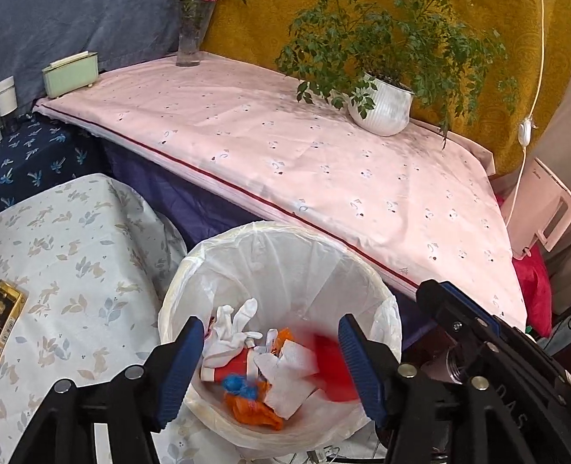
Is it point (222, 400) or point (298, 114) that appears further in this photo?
point (298, 114)

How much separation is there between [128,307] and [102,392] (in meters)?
0.192

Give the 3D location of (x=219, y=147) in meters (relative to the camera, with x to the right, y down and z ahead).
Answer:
(-0.097, -0.127, 0.373)

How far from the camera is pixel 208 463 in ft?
0.469

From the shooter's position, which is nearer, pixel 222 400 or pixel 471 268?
pixel 222 400

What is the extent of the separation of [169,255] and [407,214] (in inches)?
18.79

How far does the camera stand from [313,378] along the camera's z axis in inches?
13.56

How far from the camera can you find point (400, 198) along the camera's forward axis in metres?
0.412

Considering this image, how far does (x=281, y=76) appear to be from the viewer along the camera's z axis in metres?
0.863

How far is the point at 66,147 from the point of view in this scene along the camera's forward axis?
51.7 centimetres

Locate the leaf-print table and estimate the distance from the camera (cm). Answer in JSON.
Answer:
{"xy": [74, 245], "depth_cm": 25.6}

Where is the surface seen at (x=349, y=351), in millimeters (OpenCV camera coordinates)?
(27, 50, 102)

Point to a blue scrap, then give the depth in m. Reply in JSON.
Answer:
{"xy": [236, 384], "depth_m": 0.308}

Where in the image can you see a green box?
[70, 74]

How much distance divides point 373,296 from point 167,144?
1.215ft

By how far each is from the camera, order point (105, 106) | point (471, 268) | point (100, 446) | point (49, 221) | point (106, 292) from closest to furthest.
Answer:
point (100, 446)
point (106, 292)
point (49, 221)
point (471, 268)
point (105, 106)

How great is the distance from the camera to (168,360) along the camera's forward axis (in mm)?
80

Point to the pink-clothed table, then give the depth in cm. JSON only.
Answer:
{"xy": [312, 163], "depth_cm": 42.3}

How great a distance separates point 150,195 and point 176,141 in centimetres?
39.3

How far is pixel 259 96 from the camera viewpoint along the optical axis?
62.4cm

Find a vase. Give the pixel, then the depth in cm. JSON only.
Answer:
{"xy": [193, 42], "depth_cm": 79.6}

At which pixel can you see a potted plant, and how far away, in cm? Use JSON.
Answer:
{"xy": [381, 103], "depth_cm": 53.5}

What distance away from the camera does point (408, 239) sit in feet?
1.102
